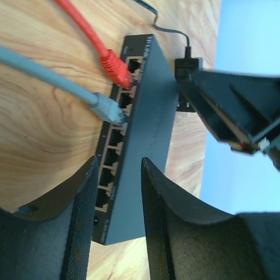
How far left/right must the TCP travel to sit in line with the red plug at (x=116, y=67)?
left by 2 millimeters
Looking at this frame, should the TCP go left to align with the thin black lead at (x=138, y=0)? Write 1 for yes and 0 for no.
0
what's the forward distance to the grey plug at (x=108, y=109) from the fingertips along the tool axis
36 millimeters
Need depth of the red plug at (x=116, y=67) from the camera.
165 millimeters
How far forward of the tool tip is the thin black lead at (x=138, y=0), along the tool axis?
128 millimeters
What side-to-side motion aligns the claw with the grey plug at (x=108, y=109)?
left by 8 millimeters
